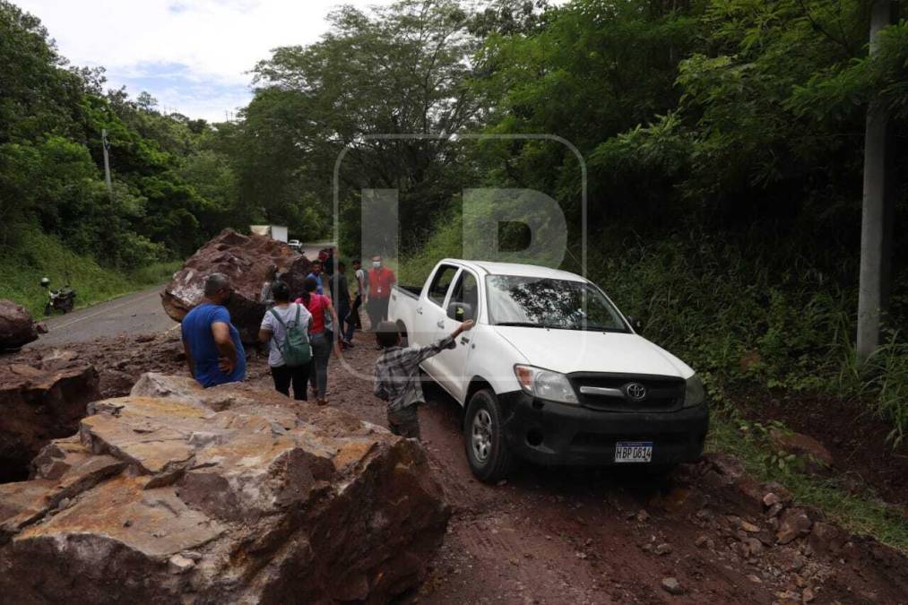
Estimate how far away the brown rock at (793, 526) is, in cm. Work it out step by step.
Opposite edges: (777, 523), (812, 523)
Real size ~ 25.5 cm
Size in pixels = 812 - 777 = 35 px
Focal length ~ 560 px
Distance from the camera = focal length * real size / size in pixels = 560 * 25.5 / 35 = 408.0 cm
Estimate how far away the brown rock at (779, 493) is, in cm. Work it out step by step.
Opposite edges: (761, 498), (792, 498)
Real size ~ 24.8 cm
Size in pixels = 792 - 761 = 31 px
Distance from the camera = focal length * real size / size in pixels = 560 * 24.8 / 31 = 448.0 cm
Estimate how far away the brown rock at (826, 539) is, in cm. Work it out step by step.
Opposite edges: (810, 530), (845, 543)
Real size ~ 26.2 cm
Size in pixels = sqrt((845 - 810)**2 + (543 - 530)**2) = 37 px
Distance from the camera = focal length * real size / size in pixels = 560 * 26.2 / 37 = 396.5 cm
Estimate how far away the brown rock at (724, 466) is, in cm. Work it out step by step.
Opposite edges: (709, 453), (738, 481)
Real size ~ 35.9 cm
Size in pixels = sqrt((738 - 709)**2 + (481 - 453)**2) = 40 px
Distance from the camera = focal length * real size / size in pixels = 560 * 35.9 / 40 = 502.6 cm
